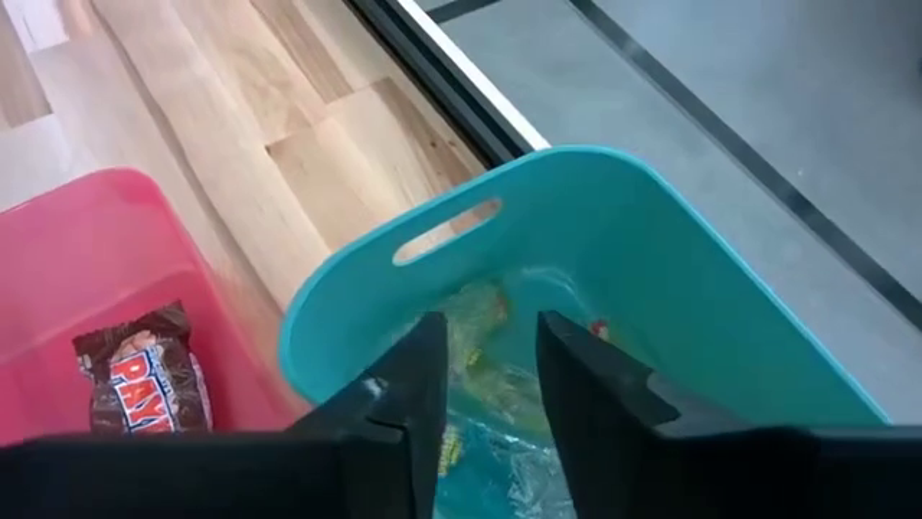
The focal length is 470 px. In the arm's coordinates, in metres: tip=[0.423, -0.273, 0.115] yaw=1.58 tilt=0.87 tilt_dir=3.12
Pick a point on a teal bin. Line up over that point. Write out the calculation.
Teal bin: at (597, 247)
Spot straight below the gripper: (472, 420)
Offset right in the image ~ 0.054 m
Offset up in the image ~ 0.070 m
Image right, in the arm's axes = (cos(yaw), sin(yaw)) = (cos(1.58), sin(1.58)) = (-0.009, 1.000)
Image up, in the arm's axes = (-sin(yaw), cos(yaw)) = (-1.000, -0.009)
Move = offset right * image right + offset up * image up = 0.054 * (-0.009, 1.000) + 0.070 * (-1.000, -0.009) = (-0.070, 0.053) m
Target = tip + move = (0.423, -0.273) + (-0.070, 0.053) = (0.353, -0.220) m
Distance to move = sqrt((-0.070)**2 + 0.053**2) = 0.088 m
Lined up before moving (within 0.02 m)? 0.088 >= 0.02, so no
